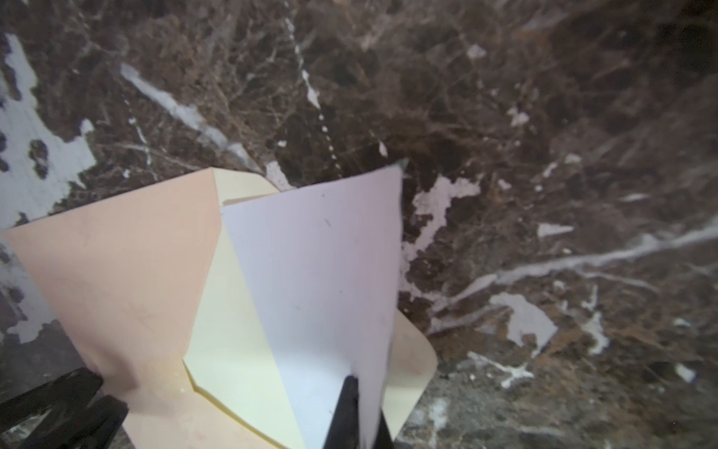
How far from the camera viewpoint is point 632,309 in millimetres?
83

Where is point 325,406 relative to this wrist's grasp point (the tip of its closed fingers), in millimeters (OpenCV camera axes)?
(-13, 25, 18)

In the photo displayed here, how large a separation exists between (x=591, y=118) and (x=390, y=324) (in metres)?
0.09

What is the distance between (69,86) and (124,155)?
1.05 inches

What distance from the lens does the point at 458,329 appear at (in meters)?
0.09

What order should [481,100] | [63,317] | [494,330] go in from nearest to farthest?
[481,100], [494,330], [63,317]

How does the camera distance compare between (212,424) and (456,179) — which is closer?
(456,179)

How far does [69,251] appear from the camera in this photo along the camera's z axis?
0.11m

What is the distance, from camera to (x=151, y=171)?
94 mm

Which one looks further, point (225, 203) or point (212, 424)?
point (212, 424)

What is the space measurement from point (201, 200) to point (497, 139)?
0.10m

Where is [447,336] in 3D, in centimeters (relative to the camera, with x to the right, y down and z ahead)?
(3.4, 4.0, 9.6)

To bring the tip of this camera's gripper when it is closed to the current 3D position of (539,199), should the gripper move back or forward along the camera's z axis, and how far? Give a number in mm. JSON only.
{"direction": "back", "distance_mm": 17}

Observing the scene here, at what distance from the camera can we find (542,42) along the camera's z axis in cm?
6.7

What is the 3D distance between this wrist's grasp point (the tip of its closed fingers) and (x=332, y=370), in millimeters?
15

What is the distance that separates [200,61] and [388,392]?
5.27 inches

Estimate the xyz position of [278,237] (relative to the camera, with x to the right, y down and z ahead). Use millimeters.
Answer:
(-29, 4, 92)

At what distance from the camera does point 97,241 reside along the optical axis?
10.4 centimetres

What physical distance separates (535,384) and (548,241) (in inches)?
2.18

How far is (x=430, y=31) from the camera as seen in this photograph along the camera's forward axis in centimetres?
6.9

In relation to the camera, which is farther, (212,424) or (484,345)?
(212,424)

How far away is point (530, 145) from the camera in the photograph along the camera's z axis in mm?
74

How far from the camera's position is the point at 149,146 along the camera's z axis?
9.1 cm

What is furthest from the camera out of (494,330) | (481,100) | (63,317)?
(63,317)

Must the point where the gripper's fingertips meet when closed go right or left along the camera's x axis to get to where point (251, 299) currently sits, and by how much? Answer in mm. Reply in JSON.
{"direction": "left", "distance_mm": 42}

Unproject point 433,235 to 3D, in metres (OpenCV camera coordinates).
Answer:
(0.026, 0.004, 0.086)

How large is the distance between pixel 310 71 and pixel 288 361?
0.343 feet
